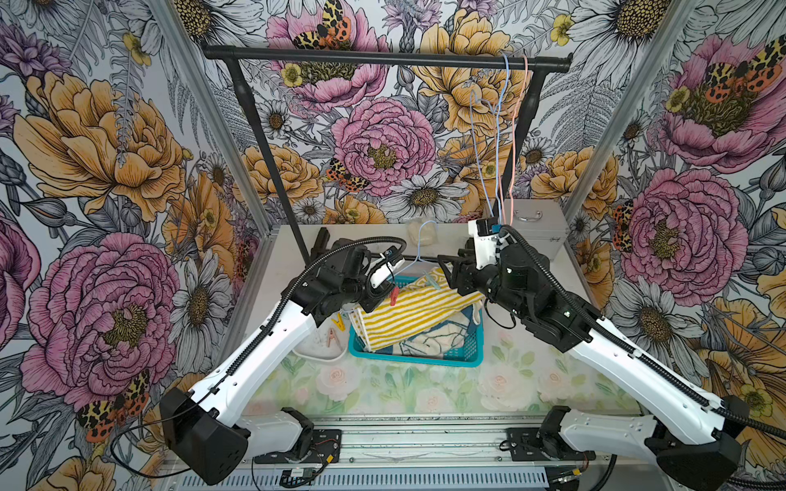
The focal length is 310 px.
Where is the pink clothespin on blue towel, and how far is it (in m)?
(332, 334), 0.933 m
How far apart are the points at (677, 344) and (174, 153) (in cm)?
133.0
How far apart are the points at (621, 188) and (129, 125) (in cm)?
127.0
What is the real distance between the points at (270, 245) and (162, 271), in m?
0.477
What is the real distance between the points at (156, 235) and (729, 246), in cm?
124.2
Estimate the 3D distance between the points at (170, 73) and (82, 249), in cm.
48.8
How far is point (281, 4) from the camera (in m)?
0.737
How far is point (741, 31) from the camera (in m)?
0.615
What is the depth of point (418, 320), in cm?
81.5
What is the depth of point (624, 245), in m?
0.939
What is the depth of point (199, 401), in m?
0.400
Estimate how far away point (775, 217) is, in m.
0.563
